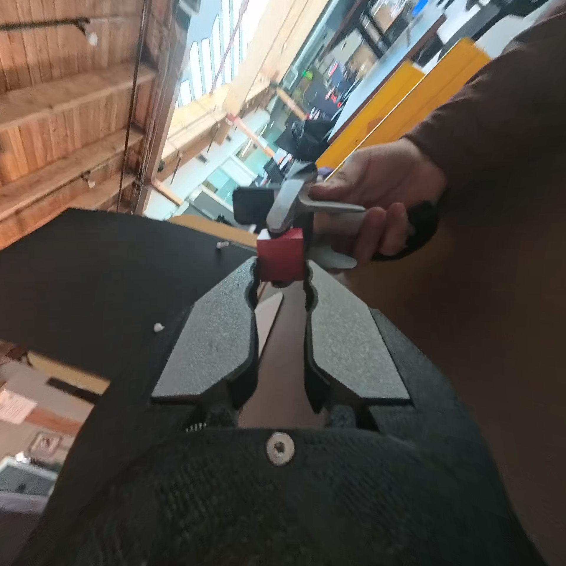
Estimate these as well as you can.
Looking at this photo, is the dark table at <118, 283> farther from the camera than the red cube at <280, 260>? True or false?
true
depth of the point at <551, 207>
The range from the camera to the point at <551, 207> is 17.3cm.
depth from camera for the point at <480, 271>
Measured from the camera, the point at <480, 271> is 18.6cm away.
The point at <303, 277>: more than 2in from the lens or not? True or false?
true
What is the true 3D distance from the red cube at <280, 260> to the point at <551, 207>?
From the red cube at <280, 260> to the point at <551, 207> it is 20.6cm.
